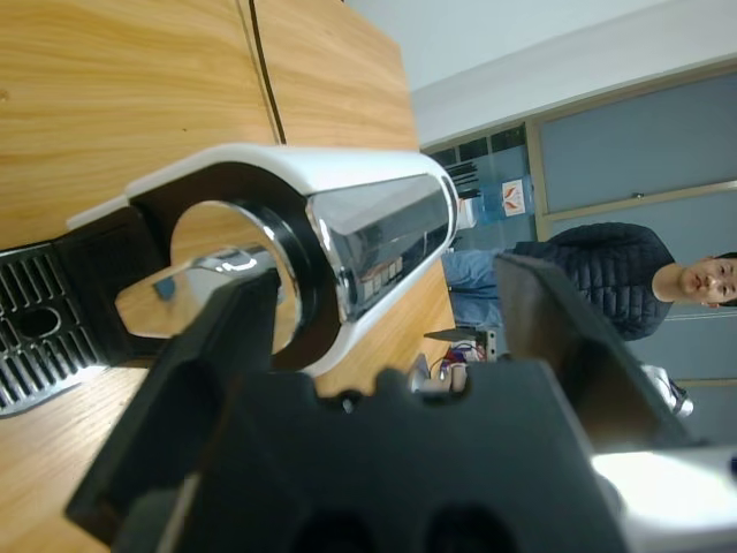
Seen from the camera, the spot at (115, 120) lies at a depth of 25.2 cm.
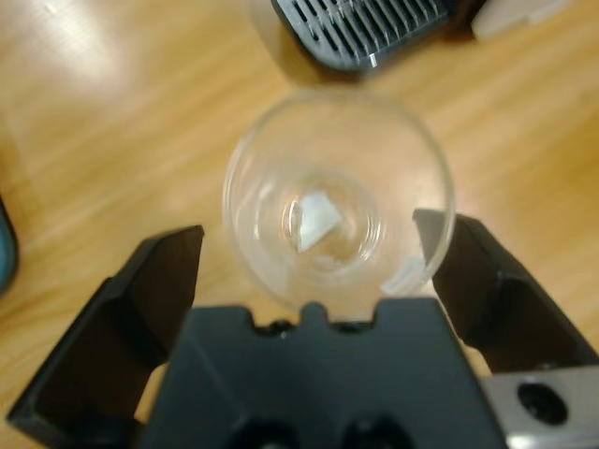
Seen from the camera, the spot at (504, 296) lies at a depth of 7.3 cm.
